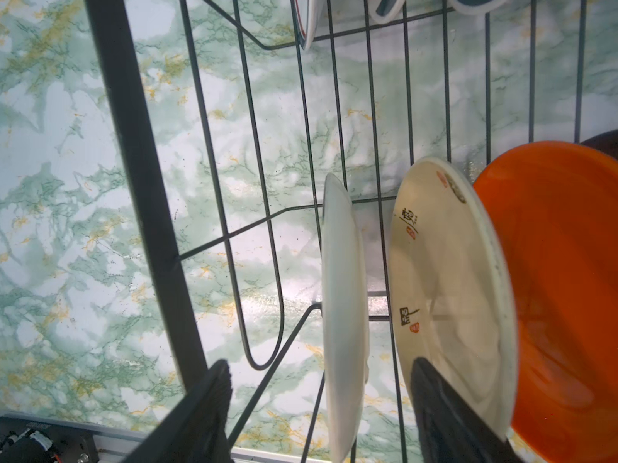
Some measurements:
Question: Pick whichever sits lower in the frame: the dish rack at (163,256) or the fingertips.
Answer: In the frame, the fingertips appear lower than the dish rack at (163,256).

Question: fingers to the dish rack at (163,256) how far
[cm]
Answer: About 7.4 centimetres from the dish rack at (163,256).

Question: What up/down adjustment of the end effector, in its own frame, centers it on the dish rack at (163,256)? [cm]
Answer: It's 3.1 centimetres up.

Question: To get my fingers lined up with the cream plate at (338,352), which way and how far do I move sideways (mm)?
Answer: 10 millimetres right, more or less.

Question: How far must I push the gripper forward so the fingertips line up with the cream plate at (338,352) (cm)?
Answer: 1.5 centimetres ahead.

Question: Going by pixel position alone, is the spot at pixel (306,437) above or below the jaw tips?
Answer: The spot at pixel (306,437) appears below the jaw tips in the frame.

